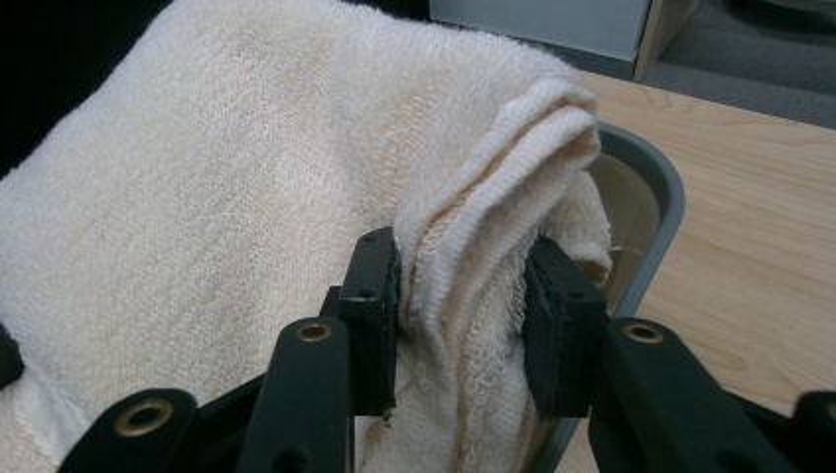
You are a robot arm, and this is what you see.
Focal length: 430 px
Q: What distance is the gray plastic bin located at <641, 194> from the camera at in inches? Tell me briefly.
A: The gray plastic bin located at <641, 194> is at a depth of 6.3 inches.
